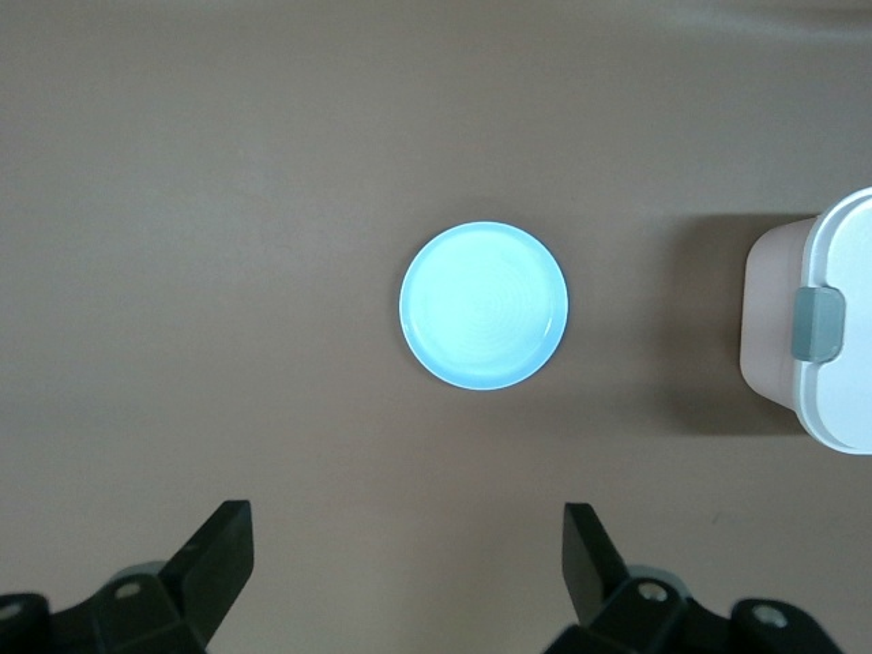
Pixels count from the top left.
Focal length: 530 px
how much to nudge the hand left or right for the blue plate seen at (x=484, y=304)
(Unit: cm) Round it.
6 cm right
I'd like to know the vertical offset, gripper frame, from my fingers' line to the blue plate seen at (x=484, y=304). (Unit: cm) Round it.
6 cm up
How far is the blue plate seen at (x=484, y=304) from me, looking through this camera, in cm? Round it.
60 cm
